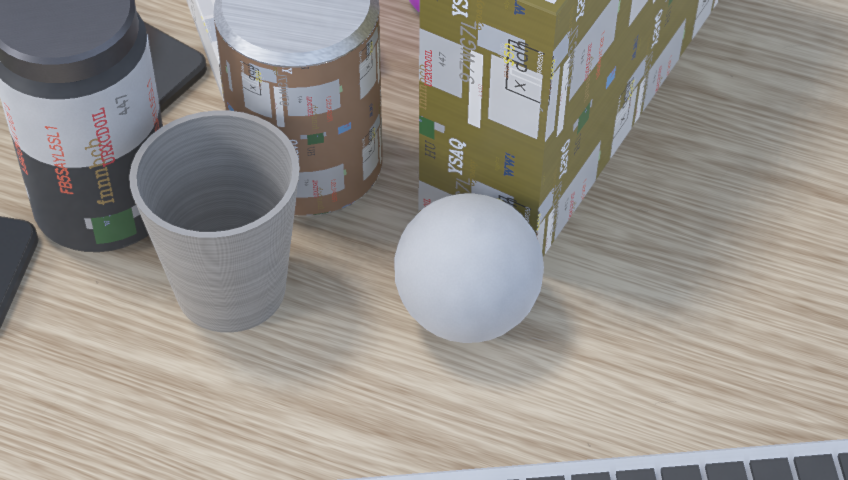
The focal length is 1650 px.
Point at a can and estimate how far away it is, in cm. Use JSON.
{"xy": [310, 88], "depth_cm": 72.7}
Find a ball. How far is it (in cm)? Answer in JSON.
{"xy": [468, 268], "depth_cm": 70.5}
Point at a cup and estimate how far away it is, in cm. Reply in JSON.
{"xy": [217, 194], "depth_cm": 76.0}
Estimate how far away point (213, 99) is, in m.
0.85
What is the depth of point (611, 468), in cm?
69.6
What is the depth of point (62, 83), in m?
0.70
